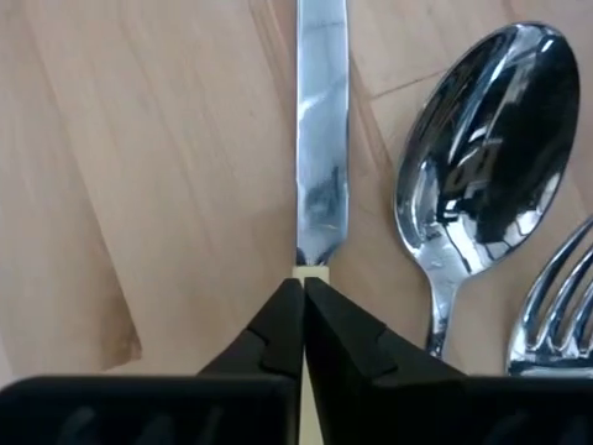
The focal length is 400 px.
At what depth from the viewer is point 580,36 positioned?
0.393 ft

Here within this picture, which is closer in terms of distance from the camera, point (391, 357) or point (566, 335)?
point (391, 357)

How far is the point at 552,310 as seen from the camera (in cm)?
11.8

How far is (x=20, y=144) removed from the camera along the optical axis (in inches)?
4.76

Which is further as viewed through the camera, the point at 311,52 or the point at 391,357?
the point at 311,52

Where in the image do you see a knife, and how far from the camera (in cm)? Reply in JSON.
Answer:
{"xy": [320, 147], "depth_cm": 11.8}

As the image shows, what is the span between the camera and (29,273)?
0.121 meters

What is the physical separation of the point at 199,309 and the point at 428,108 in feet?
0.290

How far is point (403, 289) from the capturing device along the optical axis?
0.391 feet

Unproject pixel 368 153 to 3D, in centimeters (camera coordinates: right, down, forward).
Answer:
(2.1, -2.0, 12.0)

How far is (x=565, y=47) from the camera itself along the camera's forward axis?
0.364 ft

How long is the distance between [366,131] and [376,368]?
7.8 centimetres

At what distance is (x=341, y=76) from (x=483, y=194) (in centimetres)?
5.2

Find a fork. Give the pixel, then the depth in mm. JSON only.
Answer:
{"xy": [556, 352], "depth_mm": 119}

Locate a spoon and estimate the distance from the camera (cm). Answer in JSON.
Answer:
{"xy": [487, 161], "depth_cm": 11.1}

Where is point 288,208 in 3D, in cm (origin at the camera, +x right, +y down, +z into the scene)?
(-0.3, -0.4, 12.0)

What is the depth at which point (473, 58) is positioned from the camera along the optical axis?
4.41 inches

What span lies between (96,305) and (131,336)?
0.015 m

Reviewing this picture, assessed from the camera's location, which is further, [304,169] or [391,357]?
[304,169]

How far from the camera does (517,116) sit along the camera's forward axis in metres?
0.110
